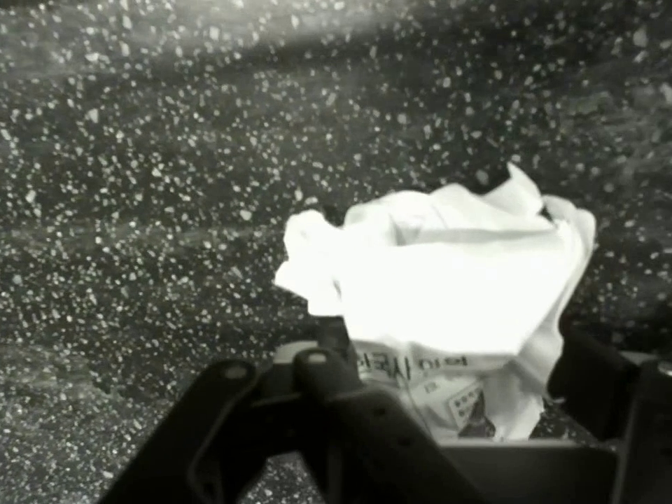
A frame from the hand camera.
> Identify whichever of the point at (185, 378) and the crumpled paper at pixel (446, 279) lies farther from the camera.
point at (185, 378)
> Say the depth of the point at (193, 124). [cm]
15.9
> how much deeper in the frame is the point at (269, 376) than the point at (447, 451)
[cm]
2.9
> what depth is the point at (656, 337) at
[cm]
15.2
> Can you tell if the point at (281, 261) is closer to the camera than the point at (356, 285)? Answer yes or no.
no
